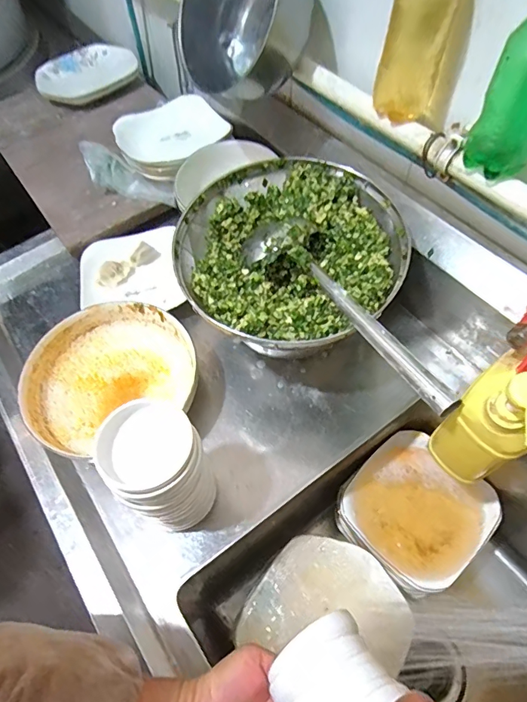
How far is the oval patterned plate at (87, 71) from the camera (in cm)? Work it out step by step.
Edge pixels: (39, 93), (135, 55)
Actual span ≈ 22.9 cm
Apparent span = sqrt((135 - 39)^2 + (93 - 55)^2) = 103 px
Focal length ≈ 430 px
Distance = focal length * actual span / apparent span = 430 * 22.9 / 103 = 95.6 cm
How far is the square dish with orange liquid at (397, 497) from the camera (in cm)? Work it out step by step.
Edge pixels: (360, 466), (473, 559)
Actual span ≈ 20.9 cm
Apparent span = sqrt((473 - 360)^2 + (559 - 466)^2) = 146 px
Distance = focal length * actual span / apparent span = 430 * 20.9 / 146 = 61.6 cm
